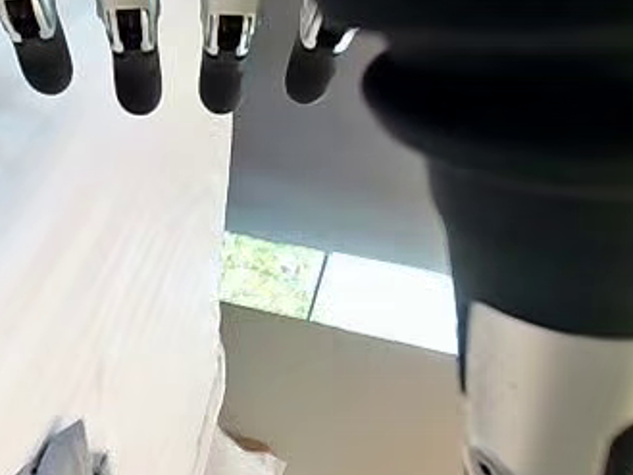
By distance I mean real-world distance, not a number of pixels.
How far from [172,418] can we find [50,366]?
0.724 meters

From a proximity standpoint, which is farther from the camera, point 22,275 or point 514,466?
point 22,275

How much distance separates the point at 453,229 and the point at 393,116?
0.015m

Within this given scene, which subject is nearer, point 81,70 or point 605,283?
point 605,283

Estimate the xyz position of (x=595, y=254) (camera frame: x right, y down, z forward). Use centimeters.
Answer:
(2.7, 0.2, 6.3)

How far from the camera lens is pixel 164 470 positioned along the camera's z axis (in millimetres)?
1107

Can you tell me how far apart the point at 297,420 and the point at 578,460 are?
216.2cm

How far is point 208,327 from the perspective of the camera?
1.263 metres

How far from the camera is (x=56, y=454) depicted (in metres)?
0.372

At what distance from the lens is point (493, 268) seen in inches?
2.74

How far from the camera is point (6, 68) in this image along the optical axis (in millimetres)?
336

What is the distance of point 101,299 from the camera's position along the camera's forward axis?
43.3 centimetres

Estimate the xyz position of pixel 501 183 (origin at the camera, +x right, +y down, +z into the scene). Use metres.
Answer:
(0.018, -0.005, 0.063)

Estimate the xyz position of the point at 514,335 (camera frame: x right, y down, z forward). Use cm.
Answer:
(2.2, 1.1, 7.3)

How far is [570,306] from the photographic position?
0.067 metres

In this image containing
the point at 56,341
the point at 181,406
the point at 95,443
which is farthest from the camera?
the point at 181,406

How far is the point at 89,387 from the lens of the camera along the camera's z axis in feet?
1.480

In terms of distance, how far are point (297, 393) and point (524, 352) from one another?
2.222 m

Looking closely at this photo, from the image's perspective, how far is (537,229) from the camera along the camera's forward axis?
0.064m

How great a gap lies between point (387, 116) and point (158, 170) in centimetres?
49.3

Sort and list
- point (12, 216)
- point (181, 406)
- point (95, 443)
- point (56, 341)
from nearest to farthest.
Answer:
1. point (12, 216)
2. point (56, 341)
3. point (95, 443)
4. point (181, 406)

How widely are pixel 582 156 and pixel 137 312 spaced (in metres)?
0.563

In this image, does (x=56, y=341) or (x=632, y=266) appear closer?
(x=632, y=266)
